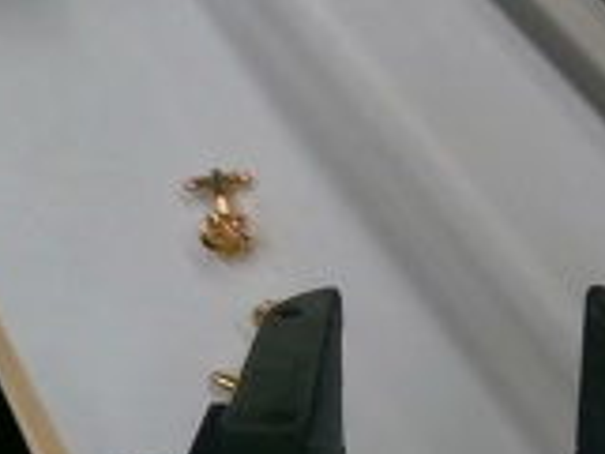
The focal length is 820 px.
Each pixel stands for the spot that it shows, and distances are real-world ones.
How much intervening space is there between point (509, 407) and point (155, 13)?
15.8 cm

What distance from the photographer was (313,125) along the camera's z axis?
9.22 inches

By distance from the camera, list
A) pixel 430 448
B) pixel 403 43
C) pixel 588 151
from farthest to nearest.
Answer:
pixel 403 43 → pixel 588 151 → pixel 430 448

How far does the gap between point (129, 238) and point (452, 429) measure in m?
0.099

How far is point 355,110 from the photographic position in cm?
23.5

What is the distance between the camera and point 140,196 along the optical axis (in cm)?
23.0

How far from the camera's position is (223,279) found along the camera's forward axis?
21.6cm

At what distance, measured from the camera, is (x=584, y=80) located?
230 mm

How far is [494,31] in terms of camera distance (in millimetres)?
241

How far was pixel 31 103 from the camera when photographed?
0.817 feet

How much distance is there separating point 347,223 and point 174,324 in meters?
0.052

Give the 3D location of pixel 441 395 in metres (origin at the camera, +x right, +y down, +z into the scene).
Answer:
(0.034, 0.041, 0.195)

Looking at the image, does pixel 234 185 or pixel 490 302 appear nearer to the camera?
pixel 490 302

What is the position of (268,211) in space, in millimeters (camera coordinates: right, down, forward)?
(-8, -4, 224)

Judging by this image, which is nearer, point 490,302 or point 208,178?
point 490,302

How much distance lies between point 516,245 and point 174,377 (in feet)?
0.307

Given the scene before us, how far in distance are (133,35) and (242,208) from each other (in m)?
0.069

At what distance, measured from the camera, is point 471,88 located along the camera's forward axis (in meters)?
0.233

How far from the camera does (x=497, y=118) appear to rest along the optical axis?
22.8cm

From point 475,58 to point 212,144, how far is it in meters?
0.080

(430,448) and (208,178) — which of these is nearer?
(430,448)

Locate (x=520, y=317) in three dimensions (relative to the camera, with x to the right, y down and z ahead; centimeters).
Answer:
(5.5, 2.3, 20.1)

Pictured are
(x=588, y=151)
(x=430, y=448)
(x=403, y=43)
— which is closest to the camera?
(x=430, y=448)
